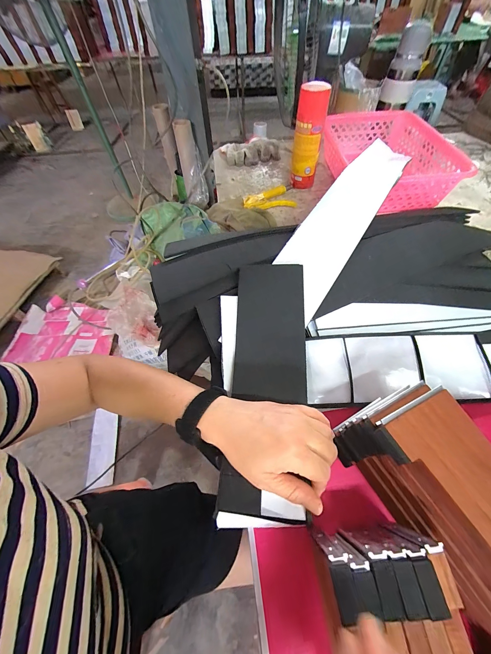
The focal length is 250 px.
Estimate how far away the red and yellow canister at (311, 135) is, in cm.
58.2
